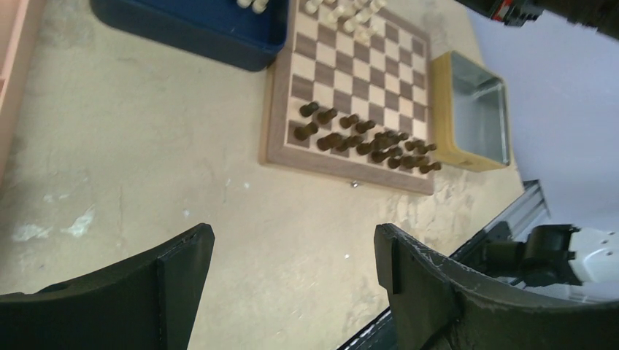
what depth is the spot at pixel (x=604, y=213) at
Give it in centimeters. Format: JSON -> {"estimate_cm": 65.8}
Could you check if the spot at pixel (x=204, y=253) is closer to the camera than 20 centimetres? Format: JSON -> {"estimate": true}
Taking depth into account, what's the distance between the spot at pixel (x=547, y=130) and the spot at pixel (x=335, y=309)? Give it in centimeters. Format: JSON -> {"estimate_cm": 63.1}
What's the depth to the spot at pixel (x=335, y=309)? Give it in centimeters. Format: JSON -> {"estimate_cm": 39.7}
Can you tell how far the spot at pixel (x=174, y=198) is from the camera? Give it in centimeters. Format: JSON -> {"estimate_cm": 31.3}
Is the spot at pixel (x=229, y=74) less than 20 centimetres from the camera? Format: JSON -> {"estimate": false}
